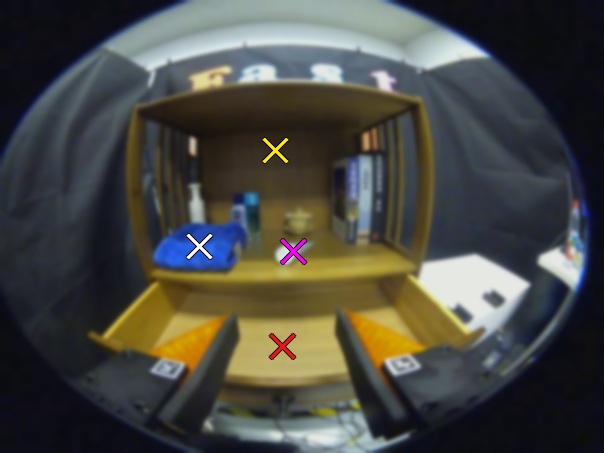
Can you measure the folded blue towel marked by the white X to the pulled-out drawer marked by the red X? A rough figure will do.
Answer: 10 inches.
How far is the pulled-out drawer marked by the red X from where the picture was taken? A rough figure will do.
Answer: 12 inches.
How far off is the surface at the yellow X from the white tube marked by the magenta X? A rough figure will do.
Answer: 16 inches.
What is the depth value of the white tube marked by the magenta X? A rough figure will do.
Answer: 16 inches.
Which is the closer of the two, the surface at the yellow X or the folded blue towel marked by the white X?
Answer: The folded blue towel marked by the white X.
